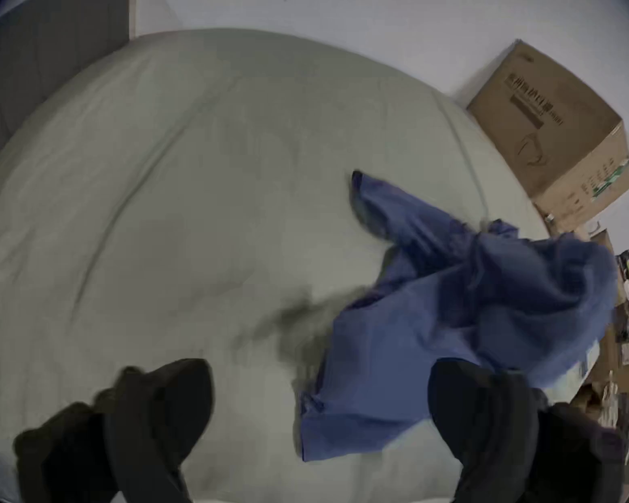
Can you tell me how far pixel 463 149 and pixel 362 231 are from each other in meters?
0.438

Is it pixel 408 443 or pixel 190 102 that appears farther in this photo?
pixel 190 102

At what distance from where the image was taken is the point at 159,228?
16.6cm

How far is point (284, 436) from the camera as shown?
0.124 metres

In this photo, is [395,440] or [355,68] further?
[355,68]

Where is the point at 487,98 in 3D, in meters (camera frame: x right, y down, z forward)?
(0.763, -0.696, 0.680)

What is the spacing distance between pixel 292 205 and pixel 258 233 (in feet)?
0.151

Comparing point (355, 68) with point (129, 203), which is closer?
point (129, 203)

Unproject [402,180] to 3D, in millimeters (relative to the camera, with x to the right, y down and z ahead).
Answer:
(117, -96, 286)

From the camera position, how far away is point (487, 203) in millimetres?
352

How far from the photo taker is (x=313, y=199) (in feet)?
0.737

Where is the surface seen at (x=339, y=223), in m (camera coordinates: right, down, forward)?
(0.024, -0.027, 0.220)

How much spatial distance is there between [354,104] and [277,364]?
1.380ft

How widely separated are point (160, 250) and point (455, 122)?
2.580 feet

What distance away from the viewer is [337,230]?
0.215 metres

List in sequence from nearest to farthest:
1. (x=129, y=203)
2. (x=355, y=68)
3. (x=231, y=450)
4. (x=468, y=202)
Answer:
1. (x=231, y=450)
2. (x=129, y=203)
3. (x=468, y=202)
4. (x=355, y=68)

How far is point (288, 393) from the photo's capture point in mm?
140

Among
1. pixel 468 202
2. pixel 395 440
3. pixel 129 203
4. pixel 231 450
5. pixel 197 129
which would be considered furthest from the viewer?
pixel 468 202

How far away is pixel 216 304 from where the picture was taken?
0.155 meters

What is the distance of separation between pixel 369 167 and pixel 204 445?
326mm

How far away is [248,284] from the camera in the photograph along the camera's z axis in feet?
0.553

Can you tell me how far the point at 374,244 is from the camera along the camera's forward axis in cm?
22.0

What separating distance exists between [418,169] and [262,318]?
11.95 inches
